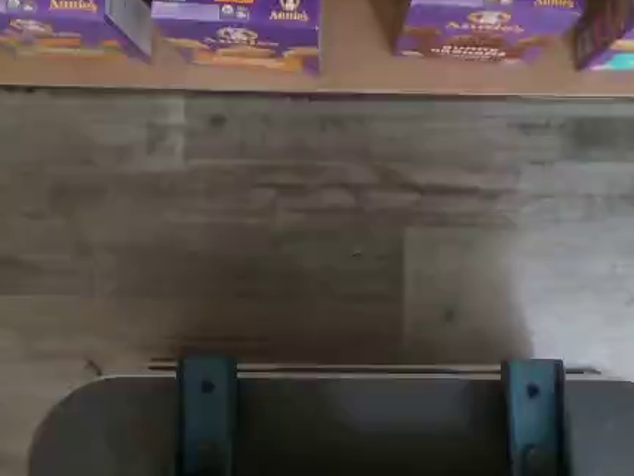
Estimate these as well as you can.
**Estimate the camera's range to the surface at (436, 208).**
99.1 centimeters

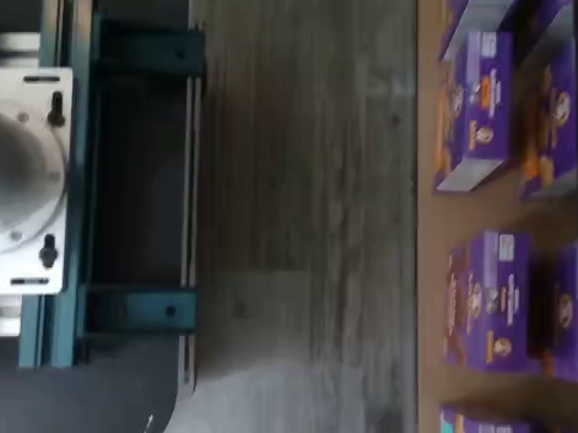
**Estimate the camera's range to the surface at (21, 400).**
66.6 centimeters

